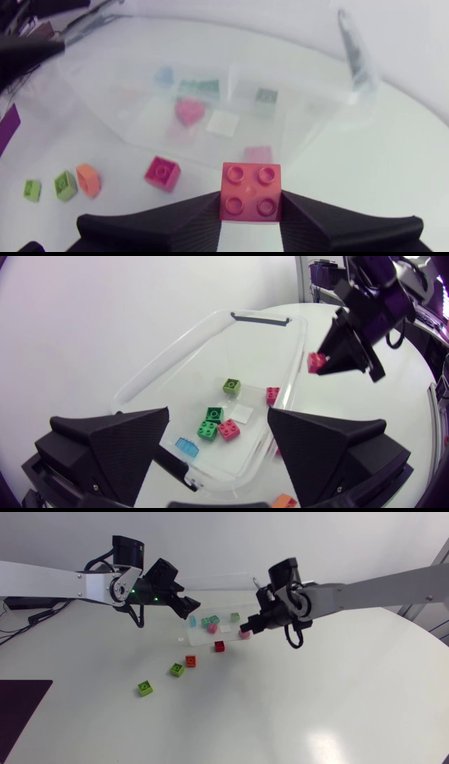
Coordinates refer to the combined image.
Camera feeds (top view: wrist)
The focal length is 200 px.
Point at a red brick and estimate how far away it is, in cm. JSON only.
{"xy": [162, 173], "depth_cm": 21.3}
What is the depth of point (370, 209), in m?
0.22
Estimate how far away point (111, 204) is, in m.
0.20
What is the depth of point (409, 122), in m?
0.33
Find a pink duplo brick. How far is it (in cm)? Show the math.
Position in the image: (251, 192)
Opposite edges: (249, 222), (252, 163)
Size in pixels = √((252 - 249)² + (222 - 163)²) = 59 px
Actual size ≈ 2.9 cm
Depth = focal length · actual size / size in pixels = 200 · 2.9 / 59 = 9.8 cm
